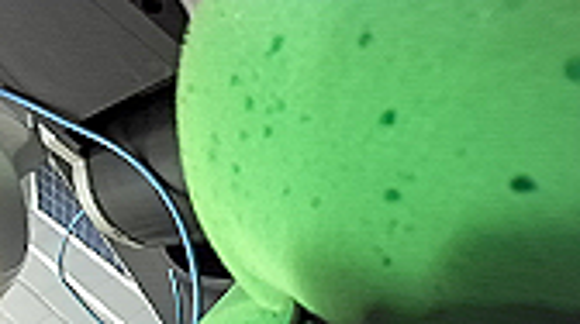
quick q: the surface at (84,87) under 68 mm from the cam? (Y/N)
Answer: N
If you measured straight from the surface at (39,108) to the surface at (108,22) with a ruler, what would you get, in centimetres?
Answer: approximately 9.1 cm
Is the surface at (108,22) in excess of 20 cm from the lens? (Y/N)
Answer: N
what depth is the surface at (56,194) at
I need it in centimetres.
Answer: approximately 100.8 cm
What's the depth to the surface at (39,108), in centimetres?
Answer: approximately 17.8 cm
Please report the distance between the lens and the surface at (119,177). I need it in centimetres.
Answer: approximately 19.8 cm
